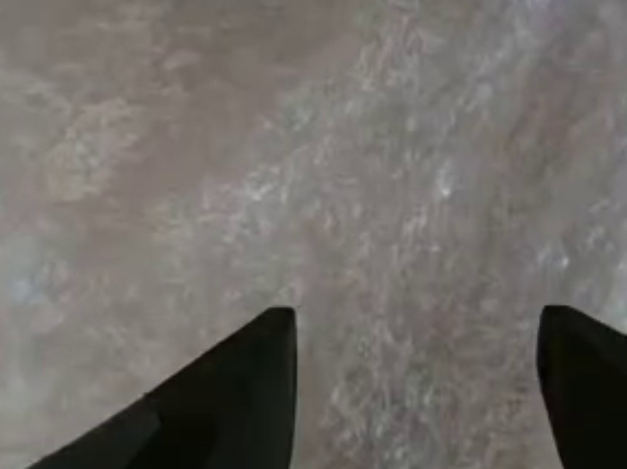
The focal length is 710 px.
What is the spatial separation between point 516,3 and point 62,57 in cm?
11.2

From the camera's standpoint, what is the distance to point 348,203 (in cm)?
16.8

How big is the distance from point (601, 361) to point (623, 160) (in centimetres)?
10.5

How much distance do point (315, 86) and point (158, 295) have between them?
0.062 m

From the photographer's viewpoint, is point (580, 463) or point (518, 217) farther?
point (518, 217)

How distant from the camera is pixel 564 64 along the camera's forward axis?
0.174m

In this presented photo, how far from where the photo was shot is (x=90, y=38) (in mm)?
170

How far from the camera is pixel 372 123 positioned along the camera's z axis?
0.171 m

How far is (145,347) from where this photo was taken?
0.164 meters

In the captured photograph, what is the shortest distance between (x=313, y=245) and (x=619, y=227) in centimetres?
7.6

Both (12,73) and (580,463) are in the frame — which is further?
(12,73)

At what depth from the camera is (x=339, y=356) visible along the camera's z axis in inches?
6.49

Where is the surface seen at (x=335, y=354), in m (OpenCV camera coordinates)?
(0.005, 0.028, 0.165)

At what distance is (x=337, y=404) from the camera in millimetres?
164

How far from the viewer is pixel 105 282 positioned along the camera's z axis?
0.540 ft

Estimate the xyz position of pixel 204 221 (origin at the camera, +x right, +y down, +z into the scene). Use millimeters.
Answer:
(-25, -3, 167)

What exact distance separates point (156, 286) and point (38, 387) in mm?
34

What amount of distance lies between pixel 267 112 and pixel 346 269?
1.65 inches

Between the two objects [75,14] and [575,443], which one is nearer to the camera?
[575,443]

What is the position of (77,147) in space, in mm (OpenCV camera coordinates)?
(-54, -20, 167)

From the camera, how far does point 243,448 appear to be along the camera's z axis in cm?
7.4
